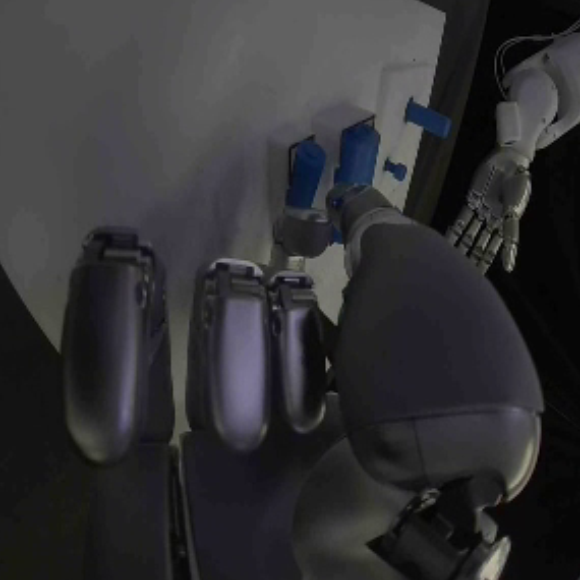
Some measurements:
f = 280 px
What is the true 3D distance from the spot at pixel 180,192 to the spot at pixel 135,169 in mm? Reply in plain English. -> 21 mm or so.
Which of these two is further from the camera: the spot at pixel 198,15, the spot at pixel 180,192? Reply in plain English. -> It's the spot at pixel 180,192.
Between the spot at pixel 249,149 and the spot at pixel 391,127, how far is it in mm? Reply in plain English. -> About 154 mm apart.
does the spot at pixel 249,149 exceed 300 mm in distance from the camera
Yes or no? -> no
